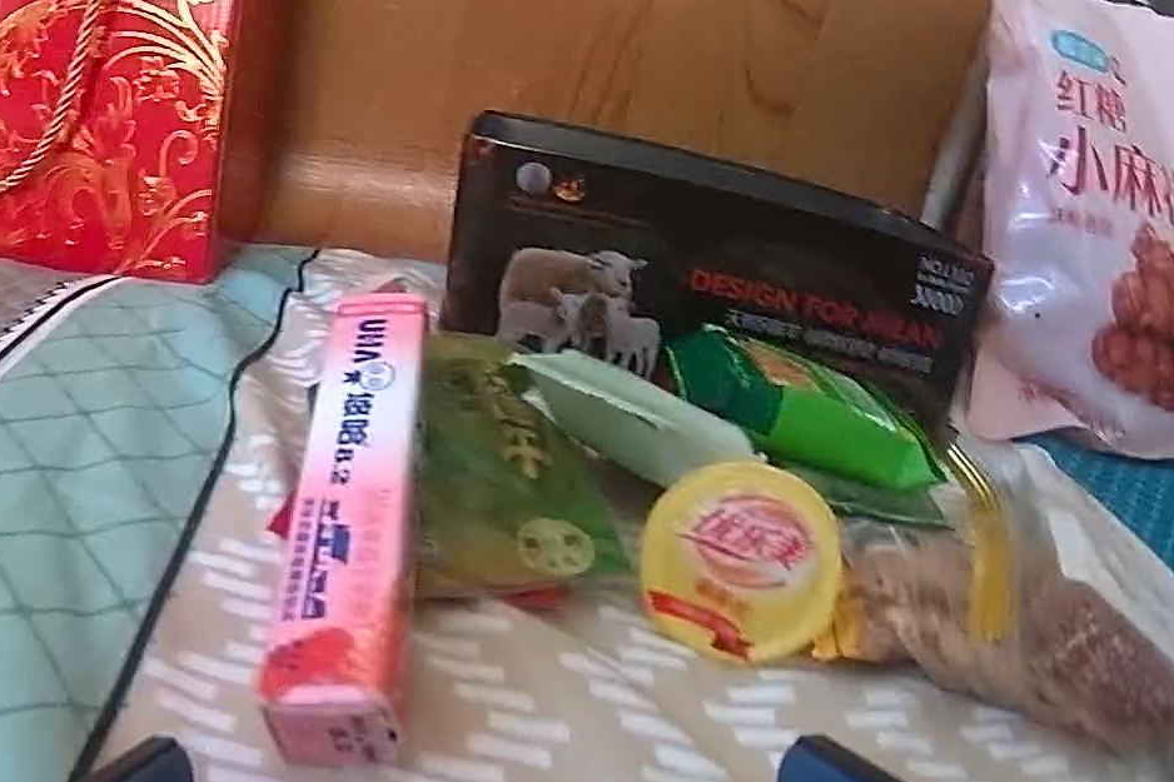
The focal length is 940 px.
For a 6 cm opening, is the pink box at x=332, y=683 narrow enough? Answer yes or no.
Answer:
Yes.
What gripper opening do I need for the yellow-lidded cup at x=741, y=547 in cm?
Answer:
About 4.7 cm.
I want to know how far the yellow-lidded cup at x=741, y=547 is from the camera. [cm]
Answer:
About 20.5 cm.
